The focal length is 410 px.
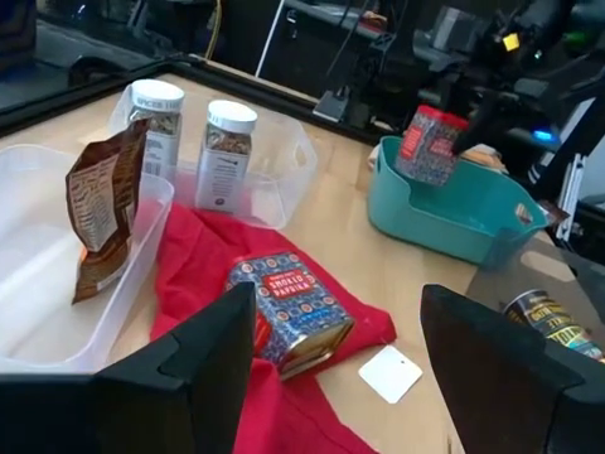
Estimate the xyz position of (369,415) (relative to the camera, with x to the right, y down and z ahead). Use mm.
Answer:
(47, 132, 286)

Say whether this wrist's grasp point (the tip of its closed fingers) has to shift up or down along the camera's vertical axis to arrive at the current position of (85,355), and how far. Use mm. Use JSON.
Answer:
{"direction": "down", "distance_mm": 41}

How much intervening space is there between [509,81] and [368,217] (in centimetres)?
21.8

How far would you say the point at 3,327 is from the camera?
25.3 cm

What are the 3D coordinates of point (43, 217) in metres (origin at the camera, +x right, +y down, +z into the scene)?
(-0.221, -0.008, 0.340)

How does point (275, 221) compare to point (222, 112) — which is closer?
point (222, 112)

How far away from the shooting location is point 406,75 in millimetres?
691

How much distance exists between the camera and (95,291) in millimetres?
290

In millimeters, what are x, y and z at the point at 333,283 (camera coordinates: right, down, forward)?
(29, 53, 384)

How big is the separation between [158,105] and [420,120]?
30.9 centimetres

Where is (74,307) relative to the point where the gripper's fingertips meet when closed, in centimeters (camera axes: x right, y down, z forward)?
(-16.8, 3.6, 17.2)

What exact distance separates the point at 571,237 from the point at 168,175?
2.492 ft

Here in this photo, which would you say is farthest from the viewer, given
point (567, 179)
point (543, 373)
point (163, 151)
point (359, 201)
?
point (567, 179)

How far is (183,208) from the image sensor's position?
33.1cm

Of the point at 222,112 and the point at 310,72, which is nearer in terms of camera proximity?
the point at 222,112

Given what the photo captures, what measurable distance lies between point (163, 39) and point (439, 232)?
10.141 feet

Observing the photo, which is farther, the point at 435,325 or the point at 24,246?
the point at 24,246

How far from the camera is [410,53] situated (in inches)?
26.22

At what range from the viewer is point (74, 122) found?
1.628ft

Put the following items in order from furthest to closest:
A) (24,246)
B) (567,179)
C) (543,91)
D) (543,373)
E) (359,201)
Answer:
(567,179)
(359,201)
(543,91)
(24,246)
(543,373)

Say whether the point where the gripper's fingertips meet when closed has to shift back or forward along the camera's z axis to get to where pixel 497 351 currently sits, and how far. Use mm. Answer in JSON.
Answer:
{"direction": "back", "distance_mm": 38}

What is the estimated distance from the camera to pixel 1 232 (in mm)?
310

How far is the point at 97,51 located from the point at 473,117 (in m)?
3.775

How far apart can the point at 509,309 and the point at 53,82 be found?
319.8 cm

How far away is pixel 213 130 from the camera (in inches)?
14.16

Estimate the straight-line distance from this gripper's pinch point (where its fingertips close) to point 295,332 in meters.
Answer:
0.156

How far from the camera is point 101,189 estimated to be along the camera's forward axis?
0.263 m
